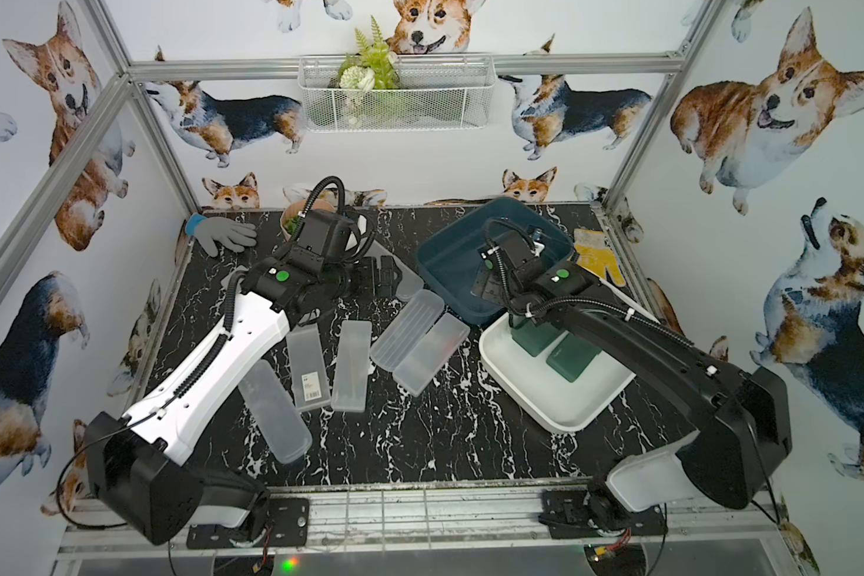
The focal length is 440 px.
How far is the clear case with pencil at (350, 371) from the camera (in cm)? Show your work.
Actual size: about 17.6 cm
Edge pixels: (347, 412), (354, 330)
Apparent size = sqrt((354 - 347)^2 + (412 - 330)^2) = 82 px
Distance = focal length * actual size / apparent size = 440 * 17.6 / 82 = 94.4 cm
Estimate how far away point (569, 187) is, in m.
1.257
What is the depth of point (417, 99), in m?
0.871
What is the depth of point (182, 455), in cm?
42.7
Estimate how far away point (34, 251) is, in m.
0.652
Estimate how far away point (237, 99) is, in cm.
102.9
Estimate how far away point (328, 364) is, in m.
0.944
